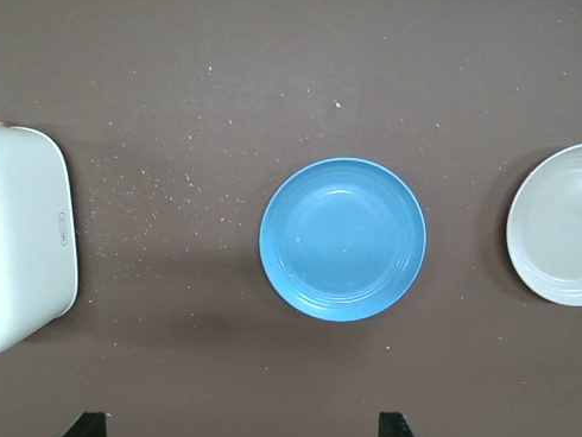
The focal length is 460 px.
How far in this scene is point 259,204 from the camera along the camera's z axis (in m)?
0.564

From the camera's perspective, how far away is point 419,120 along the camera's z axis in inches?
22.11

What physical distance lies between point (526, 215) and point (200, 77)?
0.426 metres

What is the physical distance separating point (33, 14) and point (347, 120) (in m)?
0.380

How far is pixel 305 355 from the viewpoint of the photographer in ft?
1.939

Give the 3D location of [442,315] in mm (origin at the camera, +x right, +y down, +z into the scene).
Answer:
(195, 125, 593)

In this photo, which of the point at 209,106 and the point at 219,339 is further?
the point at 219,339

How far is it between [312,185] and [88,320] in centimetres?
33.1

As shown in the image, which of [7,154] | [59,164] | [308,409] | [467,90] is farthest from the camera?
[308,409]

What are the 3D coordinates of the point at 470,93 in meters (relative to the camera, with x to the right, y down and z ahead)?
(0.212, -0.147, 0.561)

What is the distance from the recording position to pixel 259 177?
1.838 ft

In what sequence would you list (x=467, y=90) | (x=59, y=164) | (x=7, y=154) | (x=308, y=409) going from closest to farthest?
(x=7, y=154) → (x=59, y=164) → (x=467, y=90) → (x=308, y=409)

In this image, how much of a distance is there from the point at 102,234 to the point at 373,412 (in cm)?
42.2

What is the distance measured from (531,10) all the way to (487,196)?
217 mm

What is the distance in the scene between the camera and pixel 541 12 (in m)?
0.554

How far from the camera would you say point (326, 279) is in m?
0.572

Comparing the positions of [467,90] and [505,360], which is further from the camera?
[505,360]

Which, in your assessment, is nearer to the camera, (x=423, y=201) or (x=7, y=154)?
(x=7, y=154)

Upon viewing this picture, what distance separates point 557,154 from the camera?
549mm

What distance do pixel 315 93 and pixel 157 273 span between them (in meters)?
0.292

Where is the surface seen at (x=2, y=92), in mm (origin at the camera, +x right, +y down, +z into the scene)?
(-338, -148, 532)

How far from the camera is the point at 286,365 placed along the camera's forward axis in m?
0.591

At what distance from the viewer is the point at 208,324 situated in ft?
1.902
